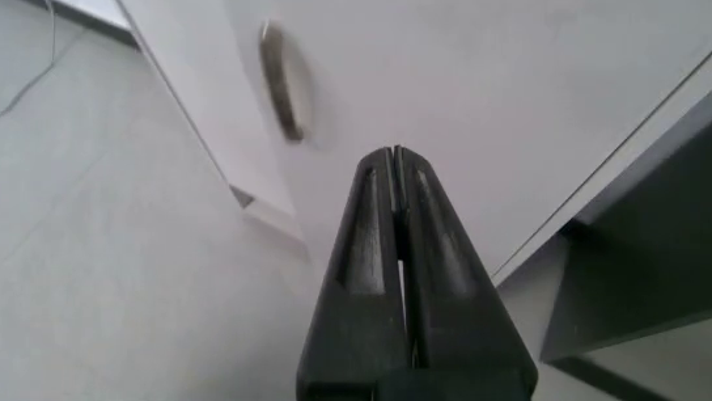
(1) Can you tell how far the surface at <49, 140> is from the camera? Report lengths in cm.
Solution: 112.8 cm
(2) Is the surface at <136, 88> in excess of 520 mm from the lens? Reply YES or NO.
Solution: YES
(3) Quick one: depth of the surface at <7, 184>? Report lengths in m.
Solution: 1.077 m
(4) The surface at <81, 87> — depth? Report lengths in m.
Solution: 1.192 m
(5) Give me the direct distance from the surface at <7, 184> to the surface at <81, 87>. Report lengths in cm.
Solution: 31.8 cm
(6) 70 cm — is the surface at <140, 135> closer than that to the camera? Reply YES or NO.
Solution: NO
